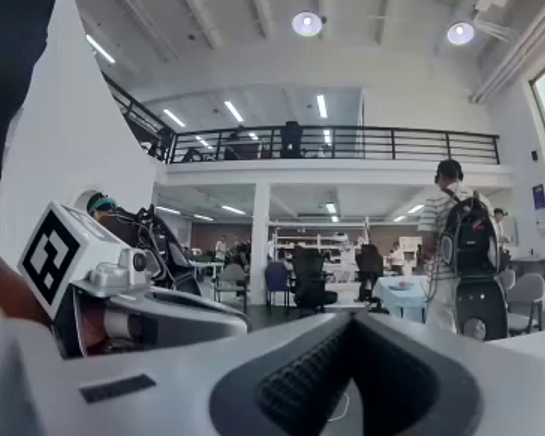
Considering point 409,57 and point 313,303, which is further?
point 409,57

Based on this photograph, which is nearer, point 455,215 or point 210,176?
point 455,215

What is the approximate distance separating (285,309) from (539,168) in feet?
17.50

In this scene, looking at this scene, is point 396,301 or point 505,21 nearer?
point 396,301

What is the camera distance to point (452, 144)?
142.92 inches

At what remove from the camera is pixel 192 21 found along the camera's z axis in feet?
16.13

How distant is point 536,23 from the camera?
1182 mm

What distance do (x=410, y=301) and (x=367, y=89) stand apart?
5.08 m

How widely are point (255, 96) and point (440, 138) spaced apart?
5421mm

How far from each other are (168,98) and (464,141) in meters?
8.45

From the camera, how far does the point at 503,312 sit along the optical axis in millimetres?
712

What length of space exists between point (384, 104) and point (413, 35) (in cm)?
193.3

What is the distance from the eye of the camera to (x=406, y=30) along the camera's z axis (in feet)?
11.71

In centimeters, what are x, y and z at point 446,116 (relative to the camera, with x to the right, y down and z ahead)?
(382.2, -238.1, 377.7)

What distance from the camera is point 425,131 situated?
12.475 ft

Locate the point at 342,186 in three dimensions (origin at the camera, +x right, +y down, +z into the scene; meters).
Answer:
(1.297, -0.599, 4.140)

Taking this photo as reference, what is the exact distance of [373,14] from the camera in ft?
12.03

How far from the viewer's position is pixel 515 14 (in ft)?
5.43

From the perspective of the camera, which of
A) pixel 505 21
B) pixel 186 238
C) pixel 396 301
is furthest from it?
pixel 186 238

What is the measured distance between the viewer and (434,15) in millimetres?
2893

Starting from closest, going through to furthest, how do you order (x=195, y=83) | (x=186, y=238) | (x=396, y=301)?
(x=396, y=301)
(x=195, y=83)
(x=186, y=238)

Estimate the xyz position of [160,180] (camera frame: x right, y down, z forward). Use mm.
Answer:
(-2711, -844, 5577)

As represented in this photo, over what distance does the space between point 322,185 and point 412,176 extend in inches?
67.37
